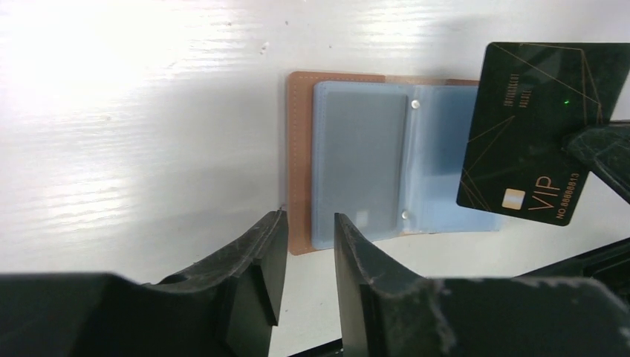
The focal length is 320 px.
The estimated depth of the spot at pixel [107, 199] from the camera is 6.1in.
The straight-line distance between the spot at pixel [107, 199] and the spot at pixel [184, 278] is 4.3in.
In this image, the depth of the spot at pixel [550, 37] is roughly 8.8in.
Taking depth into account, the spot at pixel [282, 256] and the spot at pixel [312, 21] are 4.7in apart.
